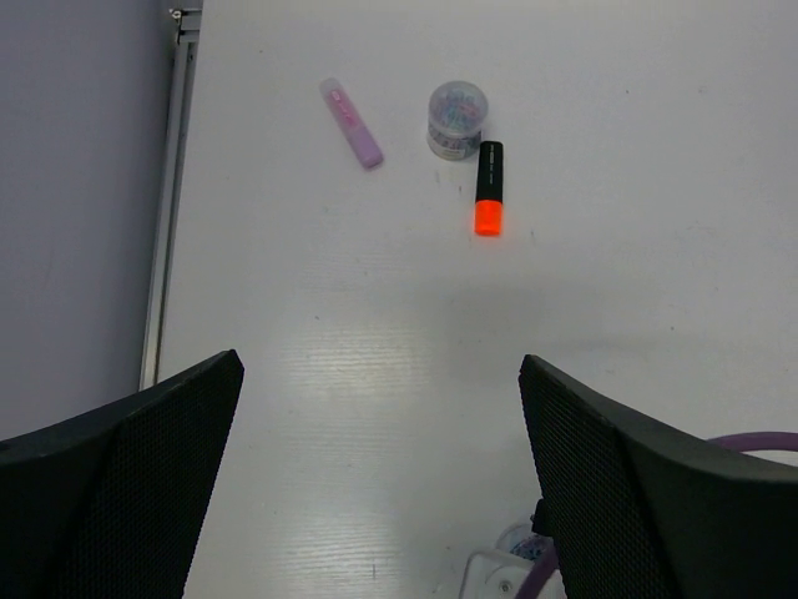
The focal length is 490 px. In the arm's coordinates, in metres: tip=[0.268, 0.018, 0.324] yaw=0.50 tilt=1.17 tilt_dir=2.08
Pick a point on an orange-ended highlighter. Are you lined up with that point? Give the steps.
Orange-ended highlighter: at (491, 150)
Going straight down, the gripper lands at: (400, 420)
Offset right in the image: about 0.093 m
Offset up in the image: about 0.275 m
Image right, in the arm's axes = (cos(yaw), sin(yaw)) = (cos(0.50), sin(0.50)) = (0.878, 0.479)
Image up, in the arm's axes = (-sin(yaw), cos(yaw)) = (-0.479, 0.878)
Move = offset right * image right + offset up * image up = 0.093 * (0.878, 0.479) + 0.275 * (-0.479, 0.878) = (-0.050, 0.286) m
Goal = tip + move = (0.268, 0.018) + (-0.050, 0.286) = (0.218, 0.304) m
Length of the move = sqrt((-0.050)^2 + 0.286^2) = 0.290 m
Lined up (within 0.02 m)? 0.290 >= 0.02, so no
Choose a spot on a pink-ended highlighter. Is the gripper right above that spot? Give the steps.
Pink-ended highlighter: at (358, 136)
Going straight down, the gripper lands at: (400, 420)
Offset right in the image: about -0.048 m
Offset up in the image: about 0.290 m
Image right, in the arm's axes = (cos(yaw), sin(yaw)) = (cos(0.50), sin(0.50)) = (0.878, 0.479)
Image up, in the arm's axes = (-sin(yaw), cos(yaw)) = (-0.479, 0.878)
Move = offset right * image right + offset up * image up = -0.048 * (0.878, 0.479) + 0.290 * (-0.479, 0.878) = (-0.181, 0.232) m
Goal = tip + move = (0.268, 0.018) + (-0.181, 0.232) = (0.087, 0.250) m
Length of the move = sqrt((-0.181)^2 + 0.232^2) = 0.294 m
Lined up (within 0.02 m)? 0.294 >= 0.02, so no
